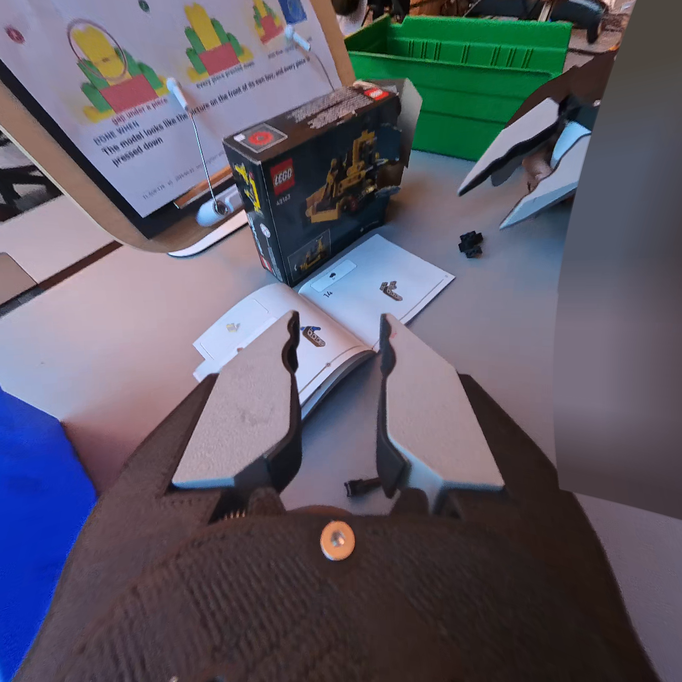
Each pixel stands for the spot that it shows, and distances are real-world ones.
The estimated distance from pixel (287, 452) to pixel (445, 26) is 67.0 cm.
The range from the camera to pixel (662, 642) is 14.3 cm.
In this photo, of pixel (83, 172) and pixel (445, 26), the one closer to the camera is pixel (83, 172).
